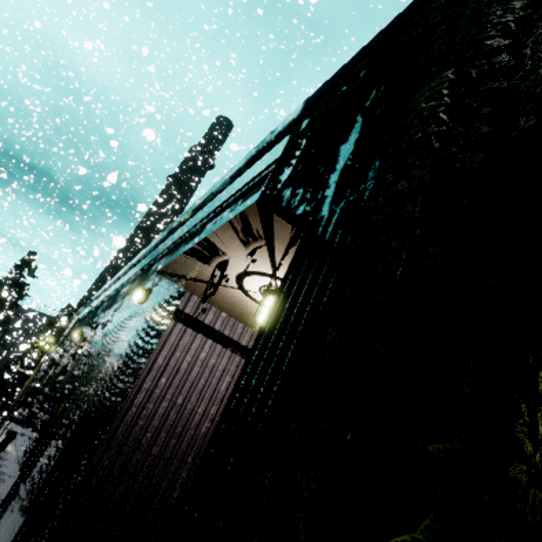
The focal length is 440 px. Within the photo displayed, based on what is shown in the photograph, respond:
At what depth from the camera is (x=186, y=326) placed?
20.6 feet

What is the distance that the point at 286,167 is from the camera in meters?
5.67

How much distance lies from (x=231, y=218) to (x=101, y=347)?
24.9ft

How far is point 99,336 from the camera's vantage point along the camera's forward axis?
11903 mm

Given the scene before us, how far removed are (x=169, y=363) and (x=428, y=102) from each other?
190 inches

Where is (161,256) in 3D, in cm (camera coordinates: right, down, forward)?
(-275, -36, 1160)

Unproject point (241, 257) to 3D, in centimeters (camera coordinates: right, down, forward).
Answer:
(-30, -14, 474)

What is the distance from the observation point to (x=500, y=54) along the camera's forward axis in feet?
6.90

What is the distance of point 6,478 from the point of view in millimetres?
11061

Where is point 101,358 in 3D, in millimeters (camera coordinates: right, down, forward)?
(-3465, 1808, 9484)

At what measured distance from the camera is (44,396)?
48.5 ft

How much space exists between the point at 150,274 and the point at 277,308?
903cm

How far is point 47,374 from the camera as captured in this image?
19.0 meters

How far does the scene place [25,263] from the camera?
63031mm

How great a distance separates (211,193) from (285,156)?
12.2 feet

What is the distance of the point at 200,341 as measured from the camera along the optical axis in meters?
6.33
